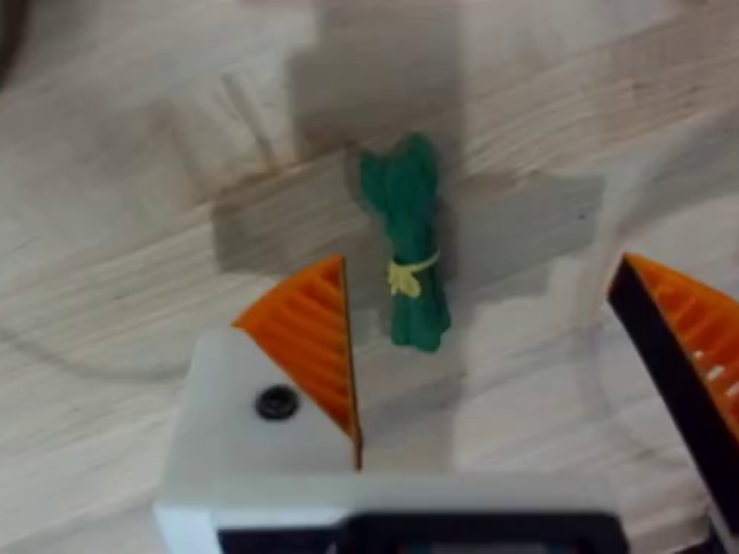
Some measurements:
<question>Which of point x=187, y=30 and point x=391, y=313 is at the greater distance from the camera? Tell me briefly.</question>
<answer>Point x=391, y=313 is further away.</answer>
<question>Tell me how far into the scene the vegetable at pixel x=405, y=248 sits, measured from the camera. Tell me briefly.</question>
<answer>The depth is 24.7 cm.</answer>
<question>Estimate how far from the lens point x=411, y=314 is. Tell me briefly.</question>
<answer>Its depth is about 25.9 cm.</answer>
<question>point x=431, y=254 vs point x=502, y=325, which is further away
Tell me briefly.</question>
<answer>Point x=502, y=325 is the farther one.</answer>
